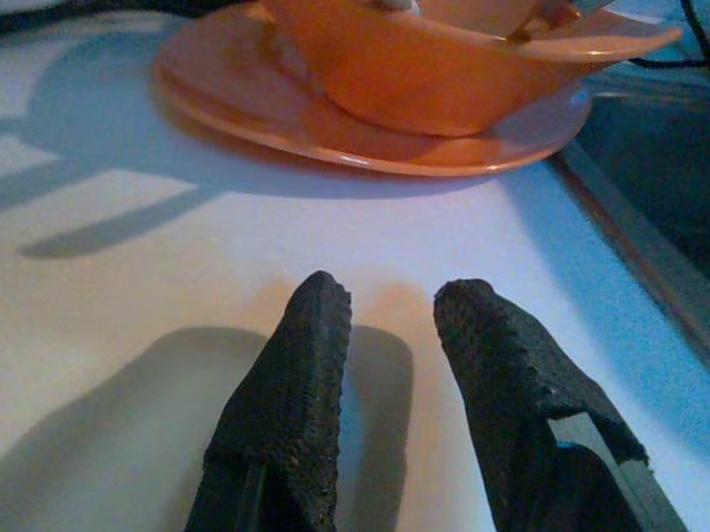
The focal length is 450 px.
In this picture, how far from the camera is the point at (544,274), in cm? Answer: approx. 15.3 centimeters
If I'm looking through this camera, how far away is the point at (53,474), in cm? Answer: approx. 8.9 centimeters
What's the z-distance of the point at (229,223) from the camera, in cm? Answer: approx. 14.8 centimeters
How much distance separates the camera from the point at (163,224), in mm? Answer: approx. 144 millimeters
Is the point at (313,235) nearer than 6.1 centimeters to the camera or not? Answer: no
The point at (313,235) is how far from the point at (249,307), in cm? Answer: approx. 3.6 centimeters
